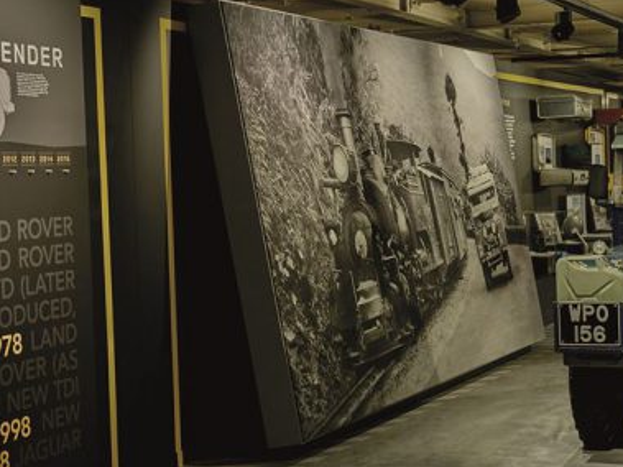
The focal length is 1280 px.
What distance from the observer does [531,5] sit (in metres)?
14.0

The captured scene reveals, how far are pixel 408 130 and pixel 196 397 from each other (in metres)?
3.73

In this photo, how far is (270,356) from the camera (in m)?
8.67

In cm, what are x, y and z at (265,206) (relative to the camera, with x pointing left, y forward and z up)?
(31, 875, 18)

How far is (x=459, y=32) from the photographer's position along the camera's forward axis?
15.5m

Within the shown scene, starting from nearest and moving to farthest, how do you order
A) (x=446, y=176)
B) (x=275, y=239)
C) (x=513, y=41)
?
(x=275, y=239) < (x=446, y=176) < (x=513, y=41)

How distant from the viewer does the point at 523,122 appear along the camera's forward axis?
605 inches

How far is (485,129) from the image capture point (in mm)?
13470

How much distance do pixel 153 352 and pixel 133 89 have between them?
5.58 feet

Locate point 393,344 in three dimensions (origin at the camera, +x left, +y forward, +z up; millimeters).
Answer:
(-666, 10323, -900)

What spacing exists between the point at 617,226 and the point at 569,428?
1.59 metres

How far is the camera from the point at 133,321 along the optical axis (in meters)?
8.17

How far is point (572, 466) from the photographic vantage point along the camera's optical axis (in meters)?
8.31

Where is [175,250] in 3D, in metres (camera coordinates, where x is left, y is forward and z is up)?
(0.91, 8.63, -0.12)

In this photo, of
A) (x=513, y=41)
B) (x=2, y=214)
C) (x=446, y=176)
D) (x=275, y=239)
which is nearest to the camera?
(x=2, y=214)

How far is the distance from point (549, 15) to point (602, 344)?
23.9 feet

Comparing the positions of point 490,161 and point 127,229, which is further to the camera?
point 490,161

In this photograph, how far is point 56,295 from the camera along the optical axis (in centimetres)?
734

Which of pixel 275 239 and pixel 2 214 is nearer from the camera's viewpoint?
pixel 2 214

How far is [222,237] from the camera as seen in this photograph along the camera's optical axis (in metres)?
8.79

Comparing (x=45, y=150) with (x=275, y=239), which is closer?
(x=45, y=150)

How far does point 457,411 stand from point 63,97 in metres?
4.59

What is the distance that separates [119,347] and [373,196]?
10.4 ft
